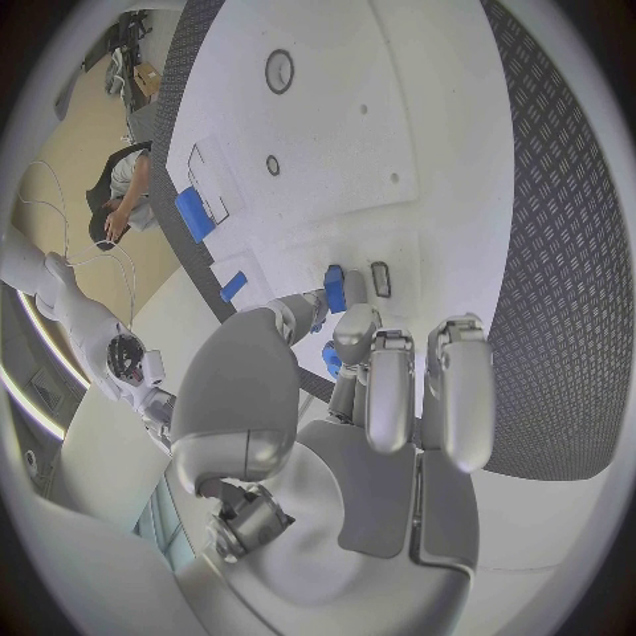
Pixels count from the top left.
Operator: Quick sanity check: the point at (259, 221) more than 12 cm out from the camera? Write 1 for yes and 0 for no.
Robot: 1
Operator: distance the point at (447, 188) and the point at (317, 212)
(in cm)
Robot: 7.6 cm.
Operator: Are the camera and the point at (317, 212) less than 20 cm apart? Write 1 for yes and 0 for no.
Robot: 1
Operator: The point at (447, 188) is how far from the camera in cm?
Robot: 6.3 cm.
